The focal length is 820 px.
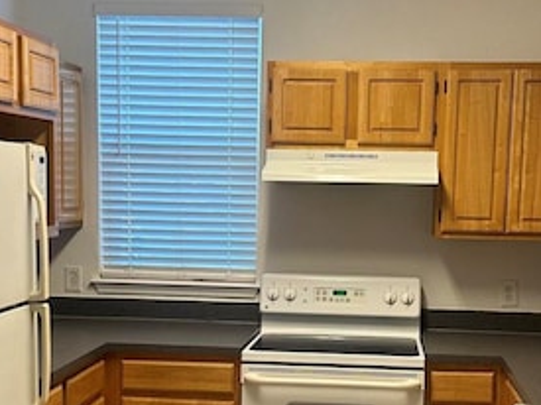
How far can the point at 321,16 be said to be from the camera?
3.77m

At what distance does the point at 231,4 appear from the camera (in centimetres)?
382

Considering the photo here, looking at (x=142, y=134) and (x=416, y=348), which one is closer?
(x=416, y=348)

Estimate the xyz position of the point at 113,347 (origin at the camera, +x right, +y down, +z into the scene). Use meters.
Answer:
(-0.64, 0.59, 3.33)

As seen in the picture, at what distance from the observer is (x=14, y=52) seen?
309 cm

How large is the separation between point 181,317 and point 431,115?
1.49m

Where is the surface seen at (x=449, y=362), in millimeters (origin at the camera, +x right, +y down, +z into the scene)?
(710, 636, 3169)

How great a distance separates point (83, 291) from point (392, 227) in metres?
1.50

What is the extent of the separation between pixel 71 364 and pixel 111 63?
156cm

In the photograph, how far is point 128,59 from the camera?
3899mm

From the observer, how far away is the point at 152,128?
390 cm

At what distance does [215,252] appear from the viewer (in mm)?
3879

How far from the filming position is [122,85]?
391 centimetres

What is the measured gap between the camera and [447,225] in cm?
341

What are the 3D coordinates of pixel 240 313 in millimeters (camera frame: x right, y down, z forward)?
(-137, 524, 3818)

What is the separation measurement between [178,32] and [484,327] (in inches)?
77.3

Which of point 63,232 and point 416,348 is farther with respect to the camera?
point 63,232

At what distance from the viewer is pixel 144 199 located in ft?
12.9

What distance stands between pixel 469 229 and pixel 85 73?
1.91 m

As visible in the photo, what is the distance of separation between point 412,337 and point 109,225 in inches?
59.9
